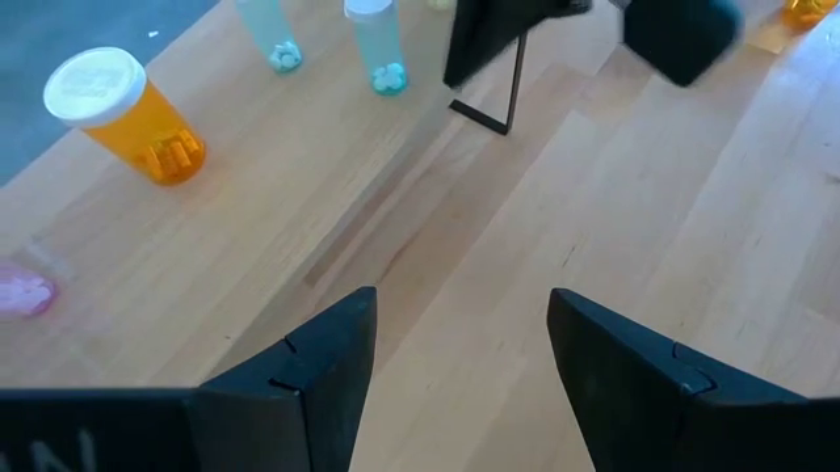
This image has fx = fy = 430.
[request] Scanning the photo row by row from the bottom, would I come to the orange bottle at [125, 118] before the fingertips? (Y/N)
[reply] N.
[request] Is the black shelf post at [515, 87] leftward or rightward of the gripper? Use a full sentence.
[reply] With respect to the fingers, the black shelf post at [515, 87] is located on the right.
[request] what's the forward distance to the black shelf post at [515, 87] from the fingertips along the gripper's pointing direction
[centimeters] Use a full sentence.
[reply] Along where the gripper points, the separation between its tips and the black shelf post at [515, 87] is 29.4 centimeters.
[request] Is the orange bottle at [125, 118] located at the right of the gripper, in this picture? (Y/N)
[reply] N
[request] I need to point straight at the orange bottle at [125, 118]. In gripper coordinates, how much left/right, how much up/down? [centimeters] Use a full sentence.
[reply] The alignment correction needed for the orange bottle at [125, 118] in the gripper frame is 16.0 centimeters to the left and 4.0 centimeters up.
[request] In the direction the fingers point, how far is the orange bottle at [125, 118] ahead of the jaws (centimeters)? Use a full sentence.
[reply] The forward offset of the orange bottle at [125, 118] from the gripper's fingertips along the gripper's pointing direction is 12.2 centimeters.
